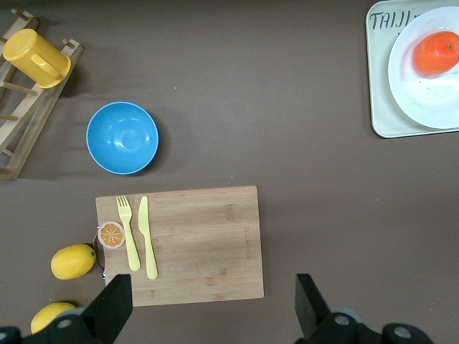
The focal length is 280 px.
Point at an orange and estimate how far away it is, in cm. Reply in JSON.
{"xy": [435, 55], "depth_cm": 51.1}
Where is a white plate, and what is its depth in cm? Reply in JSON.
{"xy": [429, 99], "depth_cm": 56.1}
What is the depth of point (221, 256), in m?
0.57
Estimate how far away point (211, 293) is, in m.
0.57
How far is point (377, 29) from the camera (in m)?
0.55
